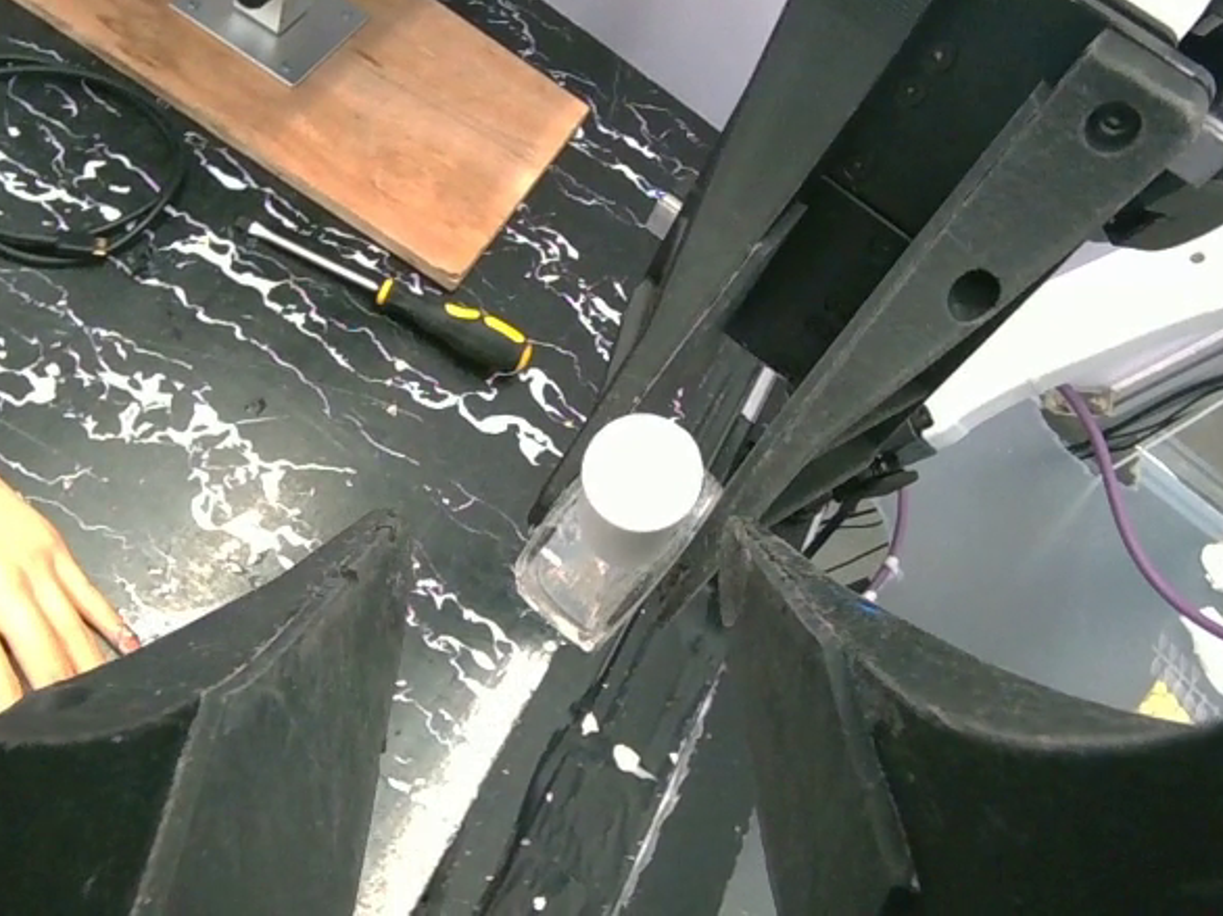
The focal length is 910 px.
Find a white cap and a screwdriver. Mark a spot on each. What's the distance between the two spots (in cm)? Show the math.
White cap: at (643, 476), depth ≈ 11.8 cm
Screwdriver: at (470, 332), depth ≈ 57.5 cm
Difference across the image ≈ 9.9 cm
Depth difference = 57.5 − 11.8 = 45.7 cm
Straight-line distance = √(difference across the image² + depth difference²) = √(9.9² + 45.7²) = 46.8 cm
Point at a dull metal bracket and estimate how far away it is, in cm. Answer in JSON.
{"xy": [261, 3], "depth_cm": 59.7}
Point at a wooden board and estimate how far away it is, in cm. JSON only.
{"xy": [416, 134], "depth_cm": 64.5}
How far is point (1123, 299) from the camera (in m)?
0.460
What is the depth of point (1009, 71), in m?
0.159
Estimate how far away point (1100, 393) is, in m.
0.794
